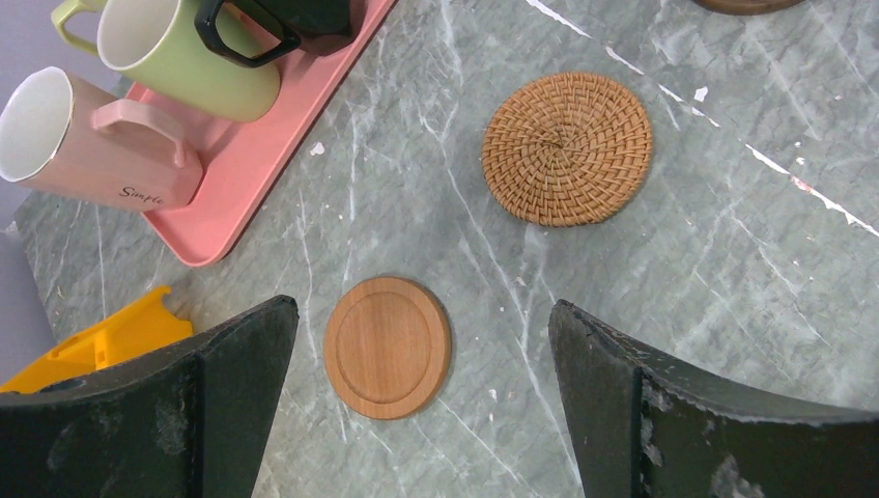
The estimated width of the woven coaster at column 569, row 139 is 9.8 centimetres.
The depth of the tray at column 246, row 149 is 37.4 centimetres.
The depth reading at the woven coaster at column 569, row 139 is 26.5 centimetres.
